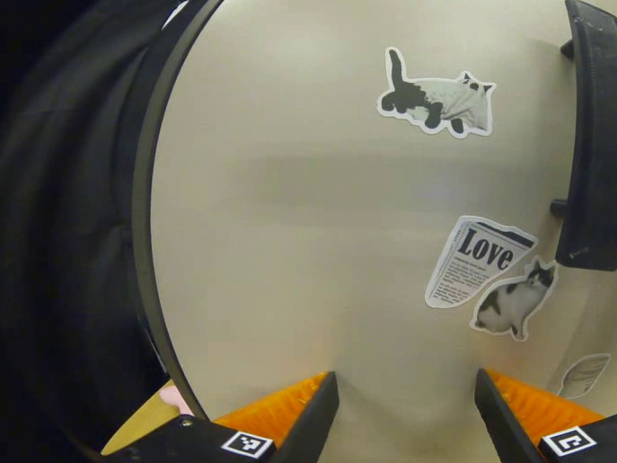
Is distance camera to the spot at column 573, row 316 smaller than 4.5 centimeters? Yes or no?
no
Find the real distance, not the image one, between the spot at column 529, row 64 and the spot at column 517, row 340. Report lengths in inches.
roughly 6.7 inches
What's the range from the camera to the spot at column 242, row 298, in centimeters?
Roughly 15.2 centimeters from the viewpoint.
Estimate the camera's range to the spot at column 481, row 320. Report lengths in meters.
It's roughly 0.118 meters from the lens.
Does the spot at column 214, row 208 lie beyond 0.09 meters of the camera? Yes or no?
yes
